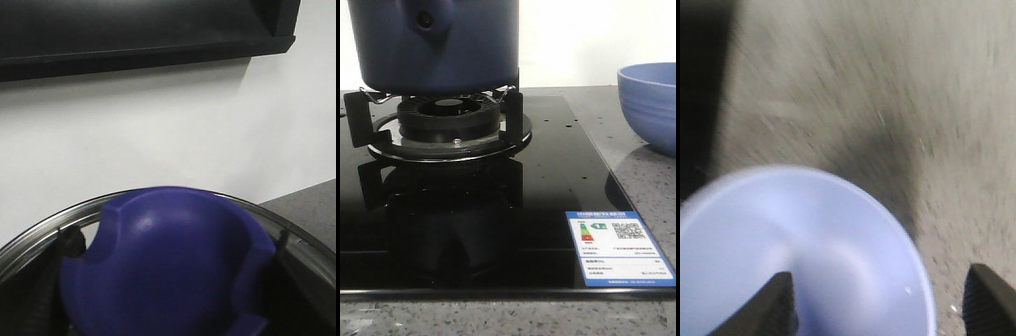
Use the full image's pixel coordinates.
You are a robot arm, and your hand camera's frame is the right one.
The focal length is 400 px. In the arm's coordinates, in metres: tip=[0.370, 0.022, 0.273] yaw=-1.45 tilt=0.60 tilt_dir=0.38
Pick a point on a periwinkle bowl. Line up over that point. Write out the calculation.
Periwinkle bowl: pixel (738, 271)
Going straight down, the gripper lands at: (911, 287)
Offset right in the image ~ -0.114 m
Offset up in the image ~ 0.012 m
Image right, in the arm's axes = (cos(yaw), sin(yaw)) = (cos(-1.45), sin(-1.45)) = (0.121, -0.993)
Image up, in the arm's axes = (-sin(yaw), cos(yaw)) = (0.993, 0.121)
Move = offset right * image right + offset up * image up = -0.114 * (0.121, -0.993) + 0.012 * (0.993, 0.121) = (-0.002, 0.115) m
Goal = tip + move = (0.370, 0.022) + (-0.002, 0.115) = (0.368, 0.137) m
Length of the move = sqrt((-0.002)**2 + 0.115**2) = 0.115 m
Lined up before the move (within 0.02 m)? 0.115 >= 0.02, so no
